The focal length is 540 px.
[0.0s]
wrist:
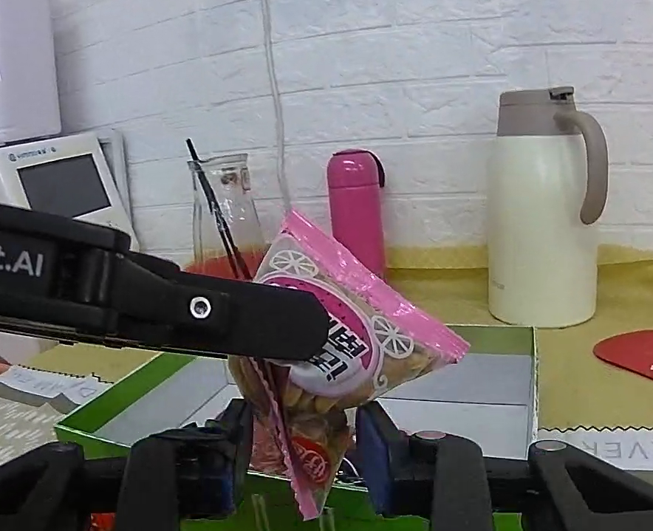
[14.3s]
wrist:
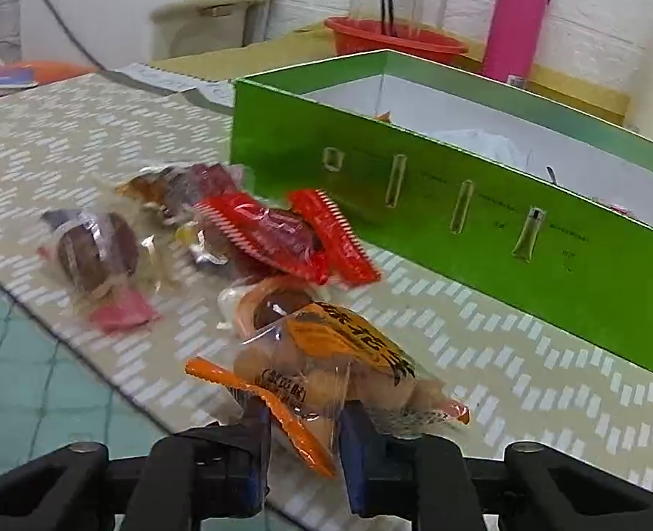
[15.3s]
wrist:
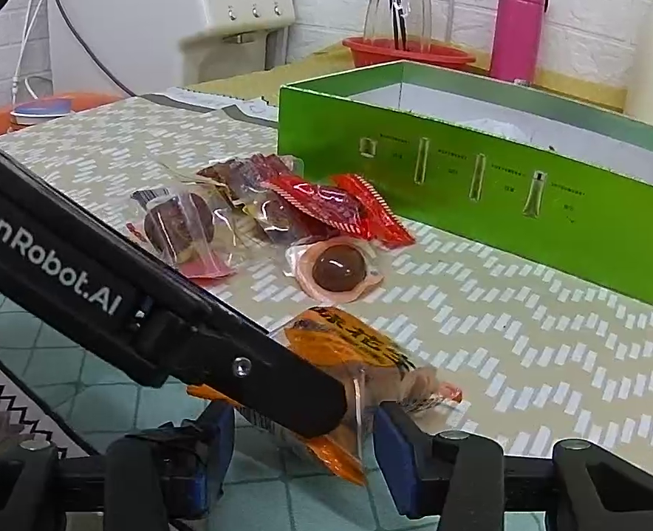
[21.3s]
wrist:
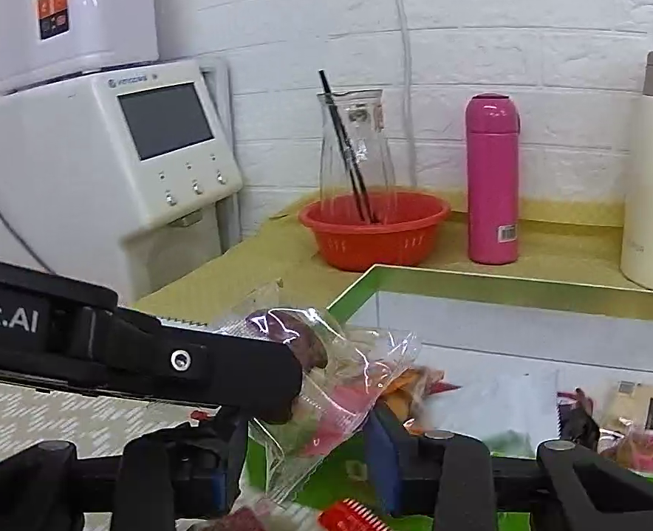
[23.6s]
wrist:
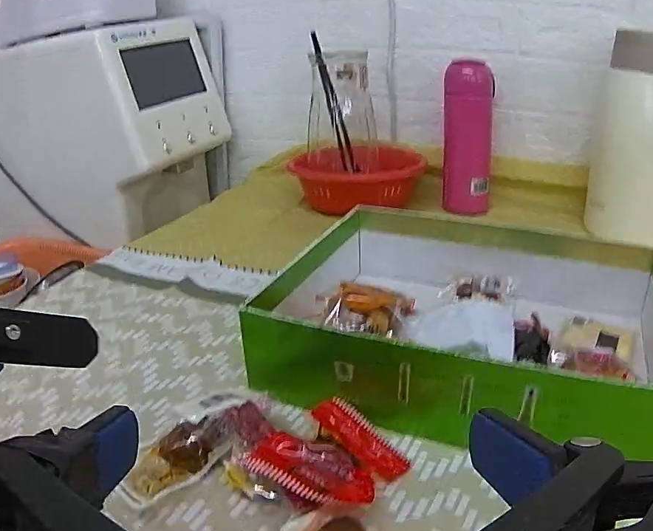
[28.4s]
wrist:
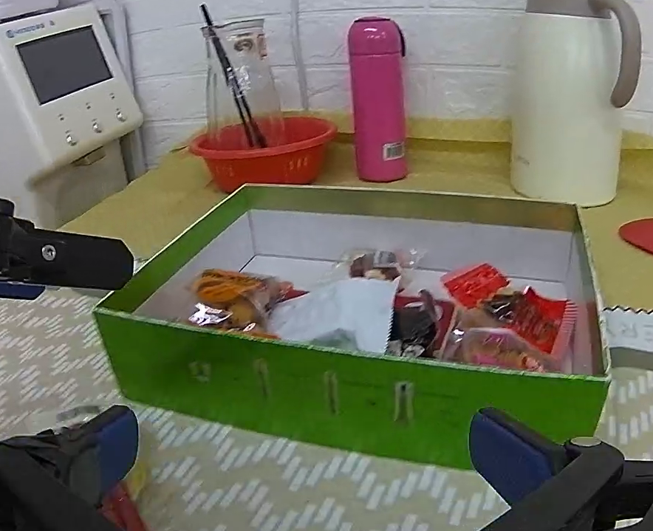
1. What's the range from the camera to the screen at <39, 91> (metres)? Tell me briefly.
Close to 0.652 meters.
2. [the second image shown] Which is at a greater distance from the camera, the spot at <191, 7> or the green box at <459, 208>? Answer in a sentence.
I'd go with the spot at <191, 7>.
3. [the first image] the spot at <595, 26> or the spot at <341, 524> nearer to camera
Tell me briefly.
The spot at <341, 524>.
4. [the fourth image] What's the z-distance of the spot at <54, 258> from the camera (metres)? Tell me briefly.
Looks like 0.805 meters.
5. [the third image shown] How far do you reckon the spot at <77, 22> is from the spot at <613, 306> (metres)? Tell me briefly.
About 0.978 meters apart.
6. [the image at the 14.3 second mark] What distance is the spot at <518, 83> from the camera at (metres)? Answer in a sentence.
I'd estimate 0.624 meters.
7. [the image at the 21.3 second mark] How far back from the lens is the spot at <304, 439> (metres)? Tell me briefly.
About 0.133 meters.
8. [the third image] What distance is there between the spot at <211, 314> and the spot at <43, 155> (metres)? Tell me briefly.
About 0.408 meters.
